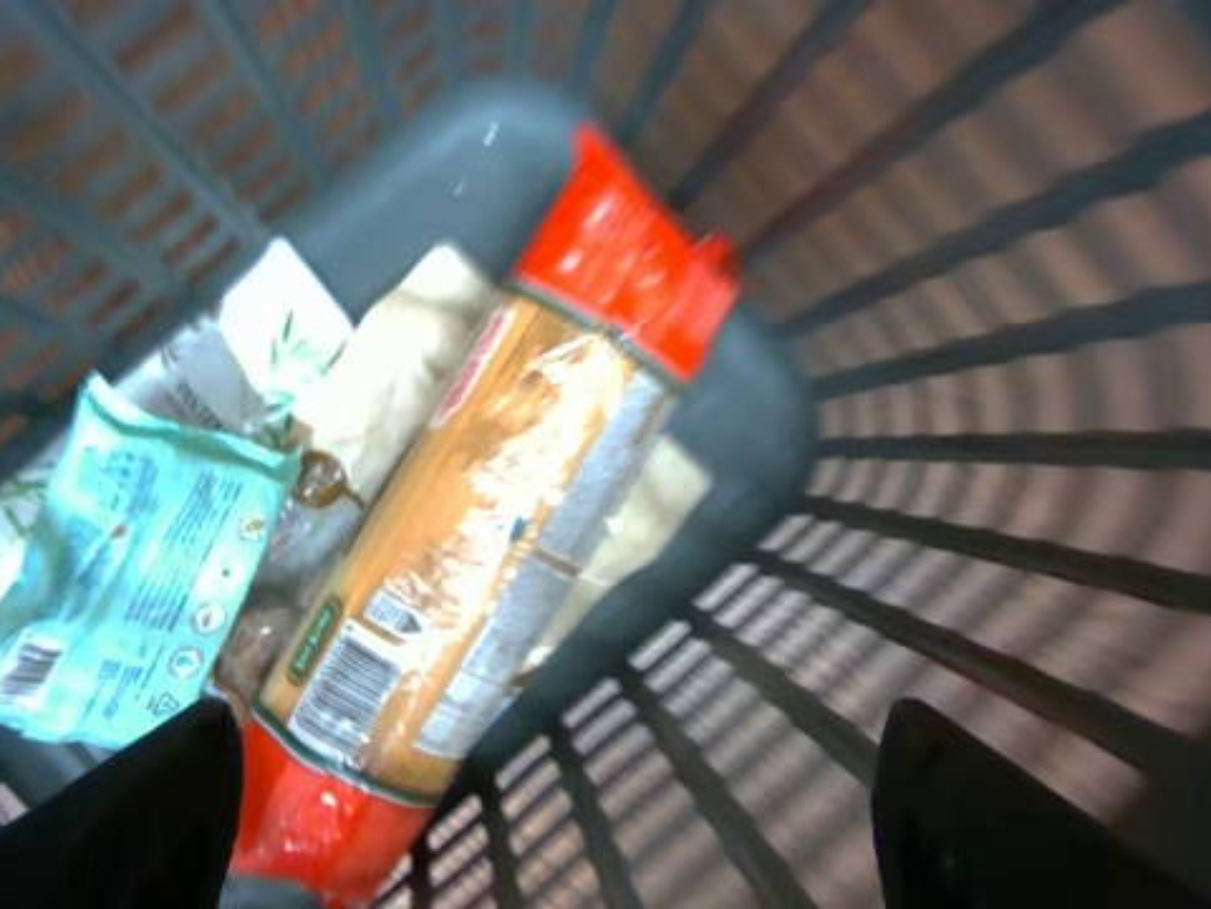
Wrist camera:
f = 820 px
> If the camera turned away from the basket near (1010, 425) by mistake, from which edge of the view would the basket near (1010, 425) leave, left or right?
Right
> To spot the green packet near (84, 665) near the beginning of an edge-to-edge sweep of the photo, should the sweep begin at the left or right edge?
Left
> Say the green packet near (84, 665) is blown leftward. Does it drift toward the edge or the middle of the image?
The edge
